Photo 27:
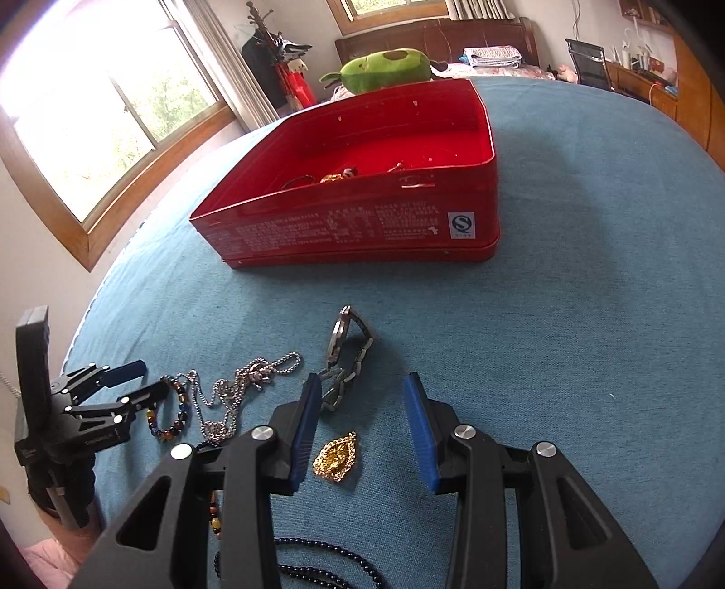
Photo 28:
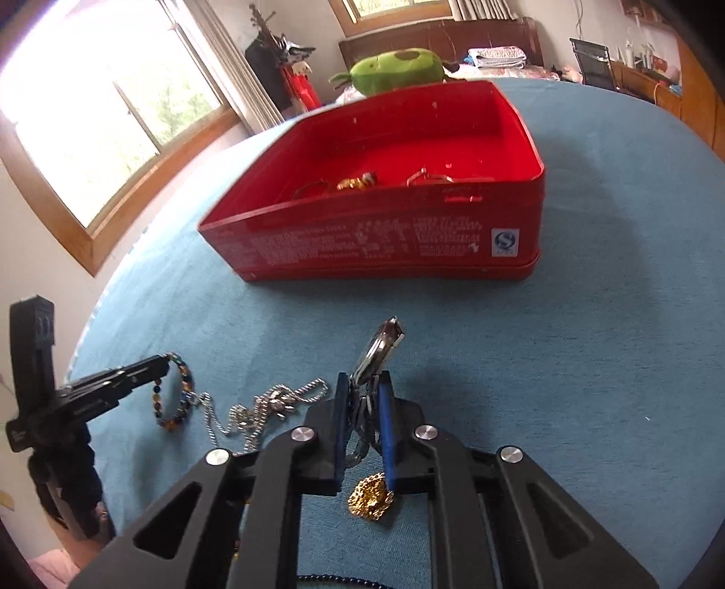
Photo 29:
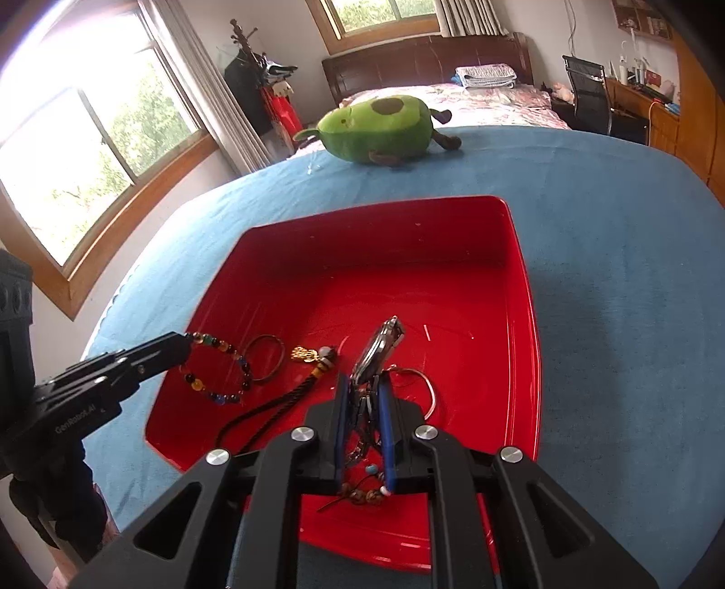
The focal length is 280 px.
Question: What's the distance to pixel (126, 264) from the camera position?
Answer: 41.7 inches.

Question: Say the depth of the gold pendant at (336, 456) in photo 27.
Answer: 5.0 inches.

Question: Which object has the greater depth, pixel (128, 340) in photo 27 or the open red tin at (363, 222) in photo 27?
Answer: Pixel (128, 340) in photo 27.

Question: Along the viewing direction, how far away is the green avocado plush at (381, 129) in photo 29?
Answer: 13.4 inches.

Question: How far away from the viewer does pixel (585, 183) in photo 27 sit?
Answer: 6.6 inches.

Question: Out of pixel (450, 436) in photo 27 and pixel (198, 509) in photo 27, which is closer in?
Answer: Pixel (198, 509) in photo 27.

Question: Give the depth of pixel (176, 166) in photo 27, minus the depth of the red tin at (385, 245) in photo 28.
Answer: 42.9 inches.

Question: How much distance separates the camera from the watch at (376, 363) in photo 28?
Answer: 4.4 inches.

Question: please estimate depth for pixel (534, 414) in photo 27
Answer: 4.2 inches.

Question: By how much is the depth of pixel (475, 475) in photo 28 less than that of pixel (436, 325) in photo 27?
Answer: 3.4 inches.

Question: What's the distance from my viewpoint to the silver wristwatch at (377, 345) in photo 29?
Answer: 4.6 inches.

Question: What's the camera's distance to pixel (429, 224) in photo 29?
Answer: 8.5 inches.

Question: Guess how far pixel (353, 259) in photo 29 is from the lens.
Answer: 10.6 inches.

